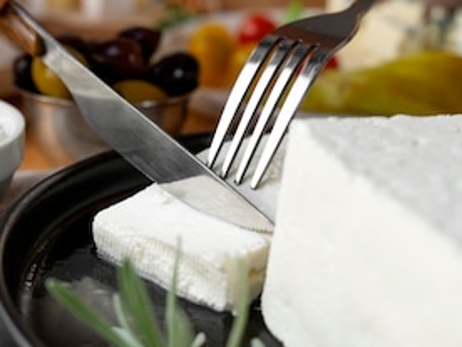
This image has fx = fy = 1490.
How far from the knife seen at column 134, row 129 is the fork seen at column 307, row 57, in cm?

Approx. 6.8 centimeters.

From this vantage point, how far off is the fork seen at column 307, row 57, in cm?

Approx. 54.1 centimeters.

Compared with the spot at pixel column 307, row 218, is the knife seen at column 134, row 129 farther from the camera? (yes/no)

Yes.

Checking: how far is the spot at pixel column 56, row 134 from my camera right now, in cm?

Approx. 60.6 centimeters.

What depth would a depth sensor at the camera report for the spot at pixel column 173, row 91, in cm?

Approx. 61.6 centimeters.

Can you tell how far the spot at pixel column 220, row 180 is from the camera, in cm?

Approx. 50.6 centimeters.

What's the 3D distance the spot at pixel column 220, row 180 to the spot at pixel column 307, row 218, in cm?

Approx. 6.9 centimeters.

Roughly how far is the spot at pixel column 173, row 91 from the spot at pixel column 56, row 134 in the actual scene, in cm?

Approx. 5.2 centimeters.

